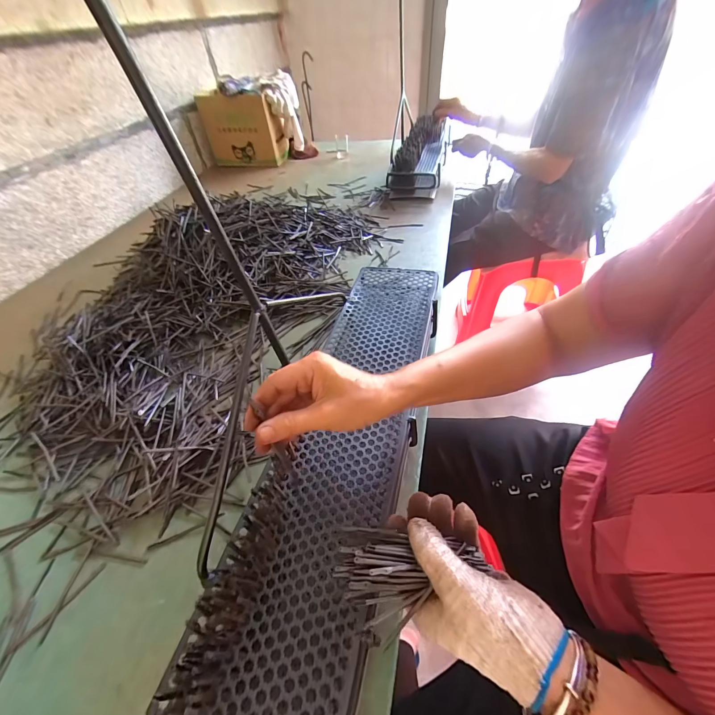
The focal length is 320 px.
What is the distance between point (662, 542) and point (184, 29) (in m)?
1.97

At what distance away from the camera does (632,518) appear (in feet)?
0.78

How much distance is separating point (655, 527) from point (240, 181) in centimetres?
154.9

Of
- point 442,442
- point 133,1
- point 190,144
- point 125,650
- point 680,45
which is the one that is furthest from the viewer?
point 190,144

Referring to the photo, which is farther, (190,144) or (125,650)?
(190,144)

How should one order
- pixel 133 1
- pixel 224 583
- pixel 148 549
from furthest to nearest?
pixel 133 1 → pixel 148 549 → pixel 224 583

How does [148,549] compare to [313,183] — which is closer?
[148,549]

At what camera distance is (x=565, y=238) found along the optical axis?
96.5 cm

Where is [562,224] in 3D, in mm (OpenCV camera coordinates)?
(606, -394, 940)

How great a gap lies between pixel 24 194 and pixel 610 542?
136.5 cm

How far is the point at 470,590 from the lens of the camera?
0.22 metres

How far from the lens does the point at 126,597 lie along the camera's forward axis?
354 mm

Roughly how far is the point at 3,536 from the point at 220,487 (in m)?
0.38

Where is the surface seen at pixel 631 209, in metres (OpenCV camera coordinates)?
(0.799, -0.430, 0.927)

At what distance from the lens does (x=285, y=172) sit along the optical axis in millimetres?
1326

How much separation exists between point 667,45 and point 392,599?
1107 millimetres

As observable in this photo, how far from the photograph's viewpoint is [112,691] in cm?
30.3

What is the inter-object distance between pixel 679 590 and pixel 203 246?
86.2 cm

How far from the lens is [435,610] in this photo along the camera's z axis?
9.17 inches

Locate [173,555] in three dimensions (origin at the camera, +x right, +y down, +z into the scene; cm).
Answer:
(-22.0, 23.7, 38.0)

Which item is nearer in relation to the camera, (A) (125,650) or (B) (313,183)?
(A) (125,650)

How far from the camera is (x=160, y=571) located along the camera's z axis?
37.0 centimetres

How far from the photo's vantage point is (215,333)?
63.1 cm
